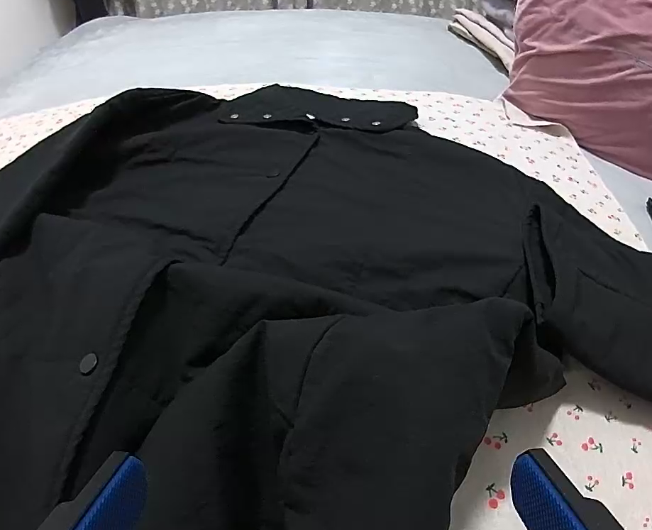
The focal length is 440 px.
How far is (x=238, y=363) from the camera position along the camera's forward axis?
8.97 inches

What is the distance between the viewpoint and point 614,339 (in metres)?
0.268

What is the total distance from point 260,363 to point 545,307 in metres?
0.204

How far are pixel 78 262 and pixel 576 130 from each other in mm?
718

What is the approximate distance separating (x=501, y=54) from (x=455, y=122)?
446 mm

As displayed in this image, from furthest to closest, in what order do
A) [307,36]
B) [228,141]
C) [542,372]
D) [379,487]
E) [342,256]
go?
[307,36], [228,141], [342,256], [542,372], [379,487]

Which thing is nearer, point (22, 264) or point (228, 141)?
point (22, 264)

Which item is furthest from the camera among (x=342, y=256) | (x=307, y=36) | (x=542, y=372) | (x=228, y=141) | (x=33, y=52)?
(x=33, y=52)

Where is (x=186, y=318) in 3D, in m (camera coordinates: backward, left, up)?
(-0.278, 0.092, -0.033)

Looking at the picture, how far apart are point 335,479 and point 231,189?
0.306 metres

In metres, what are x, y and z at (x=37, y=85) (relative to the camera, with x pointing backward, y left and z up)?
(-0.924, 0.761, 0.516)

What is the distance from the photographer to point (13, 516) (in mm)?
182

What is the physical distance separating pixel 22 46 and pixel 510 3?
2.089 meters

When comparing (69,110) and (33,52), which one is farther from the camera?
(33,52)

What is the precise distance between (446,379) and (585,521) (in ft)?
0.459

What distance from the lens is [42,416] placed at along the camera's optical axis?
227 millimetres

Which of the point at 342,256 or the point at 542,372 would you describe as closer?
the point at 542,372

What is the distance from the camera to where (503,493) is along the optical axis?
23.0cm

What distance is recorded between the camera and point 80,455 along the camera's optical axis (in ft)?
0.697

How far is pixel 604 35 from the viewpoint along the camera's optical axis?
0.501 meters

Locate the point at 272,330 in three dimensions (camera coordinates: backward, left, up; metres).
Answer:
(-0.246, 0.031, -0.037)

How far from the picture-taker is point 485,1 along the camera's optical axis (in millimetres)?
1126

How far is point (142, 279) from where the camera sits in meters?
0.272
